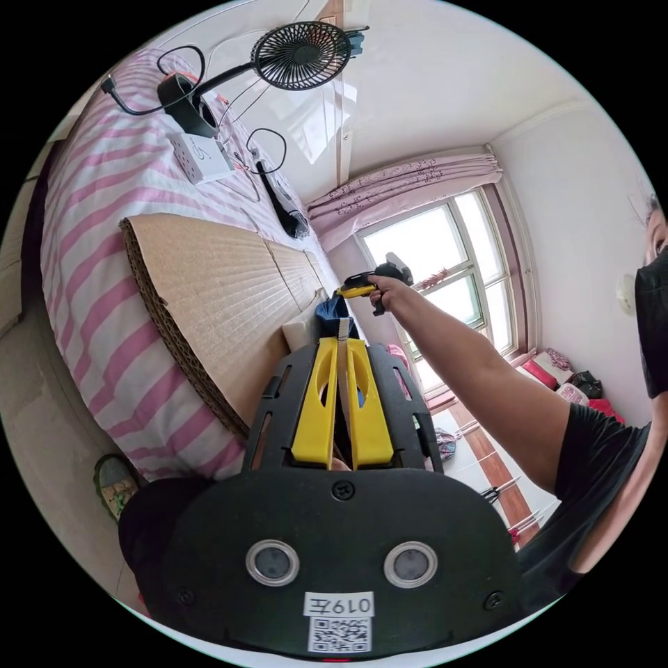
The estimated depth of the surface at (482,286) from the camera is 431.5 centimeters.
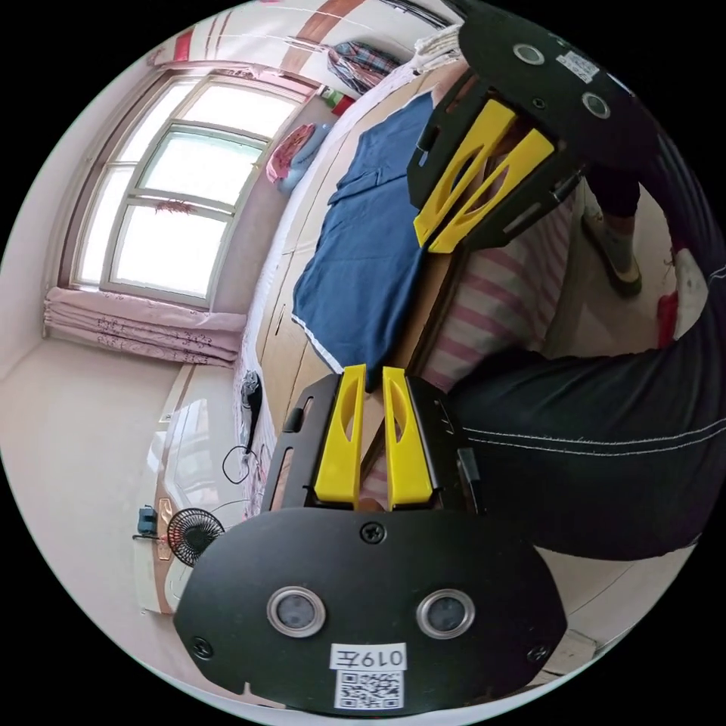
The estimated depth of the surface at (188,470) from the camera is 141.1 centimeters.
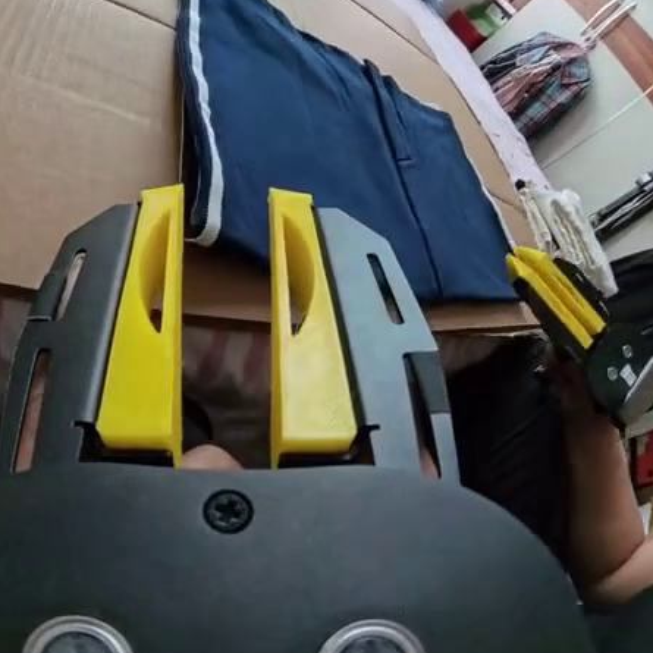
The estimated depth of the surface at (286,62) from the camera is 63.6 centimeters.
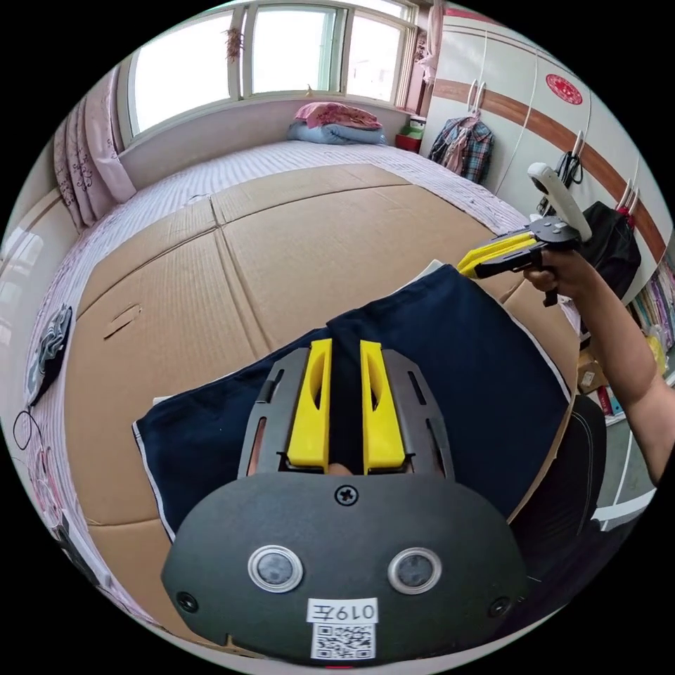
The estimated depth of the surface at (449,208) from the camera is 83.4 centimeters.
